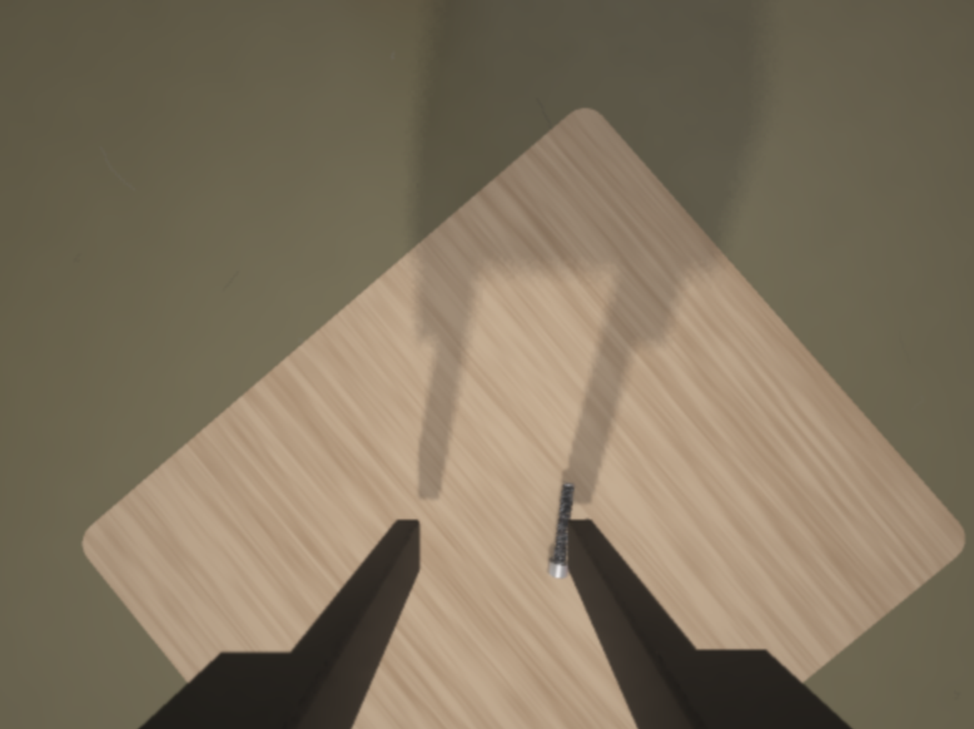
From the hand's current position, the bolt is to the right.
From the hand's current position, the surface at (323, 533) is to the left.
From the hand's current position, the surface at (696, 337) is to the right.
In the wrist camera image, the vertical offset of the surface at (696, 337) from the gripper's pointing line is 0.083 m up.
